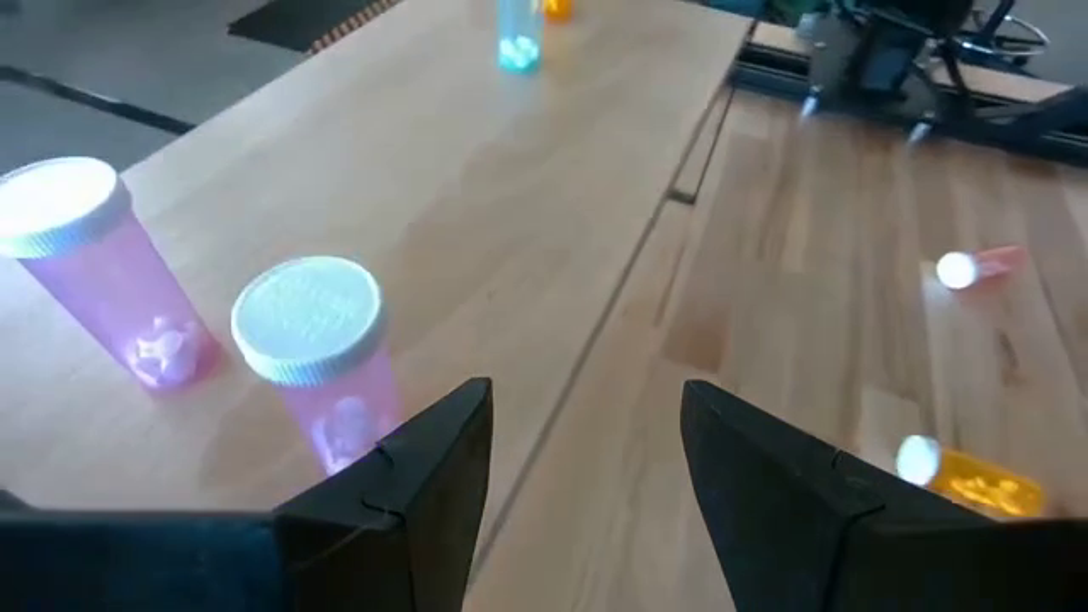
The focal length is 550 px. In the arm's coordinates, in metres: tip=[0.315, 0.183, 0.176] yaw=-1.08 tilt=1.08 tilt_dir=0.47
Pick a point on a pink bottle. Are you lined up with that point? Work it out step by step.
Pink bottle: at (73, 235)
Spot straight below the gripper: (578, 503)
Offset right in the image ≈ -0.108 m
Offset up in the image ≈ 0.027 m
Image right, in the arm's axes = (cos(yaw), sin(yaw)) = (cos(-1.08), sin(-1.08)) = (0.471, -0.882)
Image up, in the arm's axes = (-sin(yaw), cos(yaw)) = (0.882, 0.471)
Move = offset right · image right + offset up · image up = -0.108 · (0.471, -0.882) + 0.027 · (0.882, 0.471) = (-0.027, 0.108) m
New position = tip + move = (0.315, 0.183) + (-0.027, 0.108) = (0.288, 0.291) m
Length of the move = √((-0.027)² + 0.108²) = 0.111 m
Lined up (within 0.02 m)? 0.111 ≥ 0.02, so no
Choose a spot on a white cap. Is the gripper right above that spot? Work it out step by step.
White cap: at (65, 201)
Spot straight below the gripper: (578, 503)
Offset right in the image ≈ -0.112 m
Offset up in the image ≈ 0.034 m
Image right, in the arm's axes = (cos(yaw), sin(yaw)) = (cos(-1.08), sin(-1.08)) = (0.471, -0.882)
Image up, in the arm's axes = (-sin(yaw), cos(yaw)) = (0.882, 0.471)
Move = offset right · image right + offset up · image up = -0.112 · (0.471, -0.882) + 0.034 · (0.882, 0.471) = (-0.023, 0.115) m
New position = tip + move = (0.315, 0.183) + (-0.023, 0.115) = (0.292, 0.298) m
Length of the move = √((-0.023)² + 0.115²) = 0.117 m
Lined up (within 0.02 m)? 0.117 ≥ 0.02, so no
